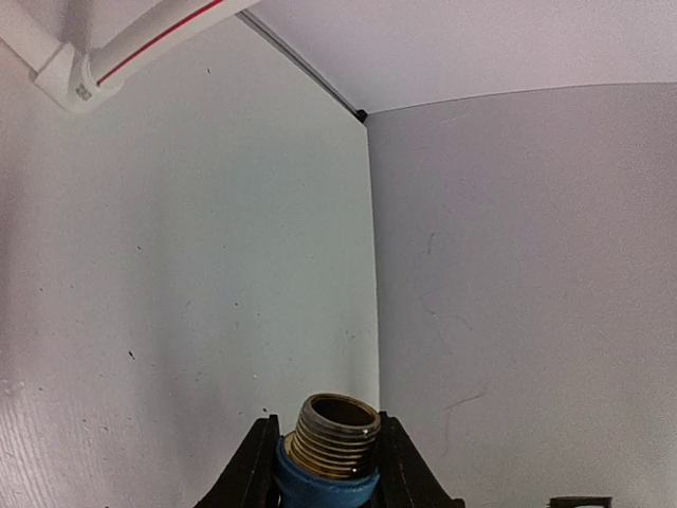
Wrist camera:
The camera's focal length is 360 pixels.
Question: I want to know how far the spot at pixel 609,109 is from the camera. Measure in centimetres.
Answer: 55.2 centimetres

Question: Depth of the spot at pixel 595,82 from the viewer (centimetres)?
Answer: 54.9 centimetres

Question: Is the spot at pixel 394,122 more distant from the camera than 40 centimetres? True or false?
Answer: true

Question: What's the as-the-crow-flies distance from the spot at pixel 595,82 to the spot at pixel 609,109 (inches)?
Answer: 2.5 inches

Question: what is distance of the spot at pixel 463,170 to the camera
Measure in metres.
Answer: 0.693 metres

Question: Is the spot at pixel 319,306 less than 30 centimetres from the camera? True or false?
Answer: false

